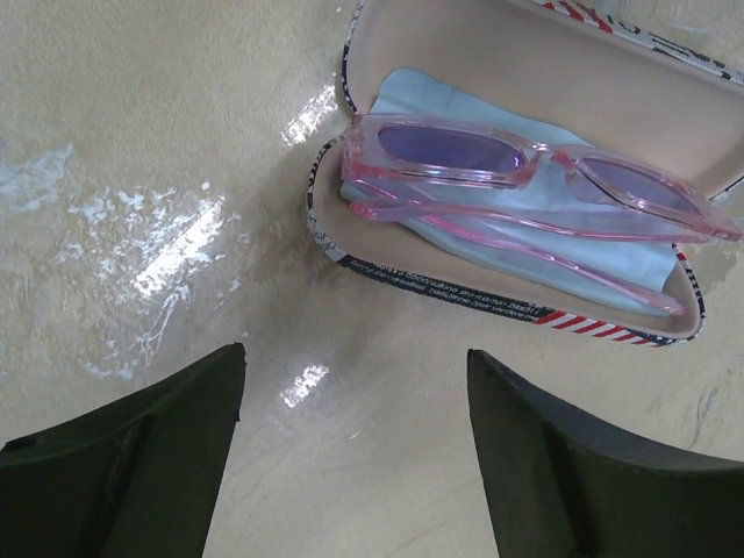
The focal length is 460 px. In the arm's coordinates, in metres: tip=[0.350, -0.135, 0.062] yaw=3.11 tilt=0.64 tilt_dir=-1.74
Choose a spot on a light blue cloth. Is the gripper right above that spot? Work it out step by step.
Light blue cloth: pixel (407, 99)
Where the gripper would land: (347, 316)
Error right in the image: about 0.023 m
Error up in the image: about 0.088 m
Image right, in the arm's axes = (cos(yaw), sin(yaw)) = (cos(3.11), sin(3.11)) = (-1.000, 0.032)
Image up, in the arm's axes = (-sin(yaw), cos(yaw)) = (-0.032, -1.000)
Move = error right * image right + error up * image up = 0.023 * (-1.000, 0.032) + 0.088 * (-0.032, -1.000) = (-0.026, -0.087) m
Target = tip + move = (0.350, -0.135) + (-0.026, -0.087) = (0.324, -0.222) m
Distance to move = sqrt((-0.026)^2 + (-0.087)^2) = 0.091 m
Lined up (within 0.02 m)? 0.091 >= 0.02, so no
